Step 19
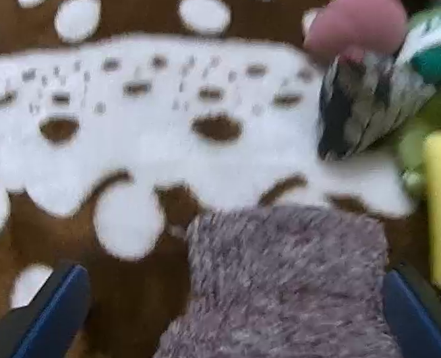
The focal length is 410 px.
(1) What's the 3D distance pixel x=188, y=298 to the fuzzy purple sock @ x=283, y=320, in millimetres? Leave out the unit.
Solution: 35
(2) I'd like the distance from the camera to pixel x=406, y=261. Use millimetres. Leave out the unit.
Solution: 133
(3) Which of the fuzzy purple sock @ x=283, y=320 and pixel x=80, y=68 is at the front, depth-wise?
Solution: fuzzy purple sock @ x=283, y=320
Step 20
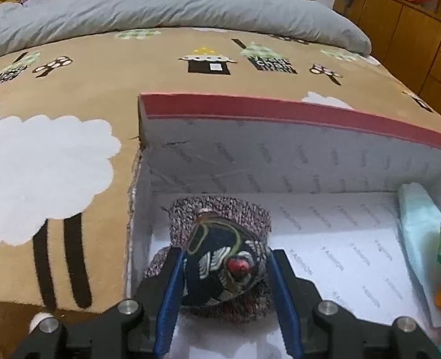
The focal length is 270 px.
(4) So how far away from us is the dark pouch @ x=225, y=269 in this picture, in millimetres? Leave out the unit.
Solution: 100
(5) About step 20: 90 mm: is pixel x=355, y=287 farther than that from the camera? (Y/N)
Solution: Y
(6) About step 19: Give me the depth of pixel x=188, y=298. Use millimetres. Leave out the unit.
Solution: 128
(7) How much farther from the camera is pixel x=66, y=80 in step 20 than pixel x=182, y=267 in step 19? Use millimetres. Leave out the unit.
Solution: 248
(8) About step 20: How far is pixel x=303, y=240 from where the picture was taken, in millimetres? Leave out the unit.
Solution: 185
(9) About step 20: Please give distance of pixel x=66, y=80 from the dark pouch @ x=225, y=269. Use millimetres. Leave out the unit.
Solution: 434
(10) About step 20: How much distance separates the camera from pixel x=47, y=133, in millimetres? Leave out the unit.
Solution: 268
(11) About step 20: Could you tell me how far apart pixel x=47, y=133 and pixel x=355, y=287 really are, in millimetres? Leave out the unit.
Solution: 346
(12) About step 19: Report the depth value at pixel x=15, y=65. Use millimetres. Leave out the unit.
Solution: 176
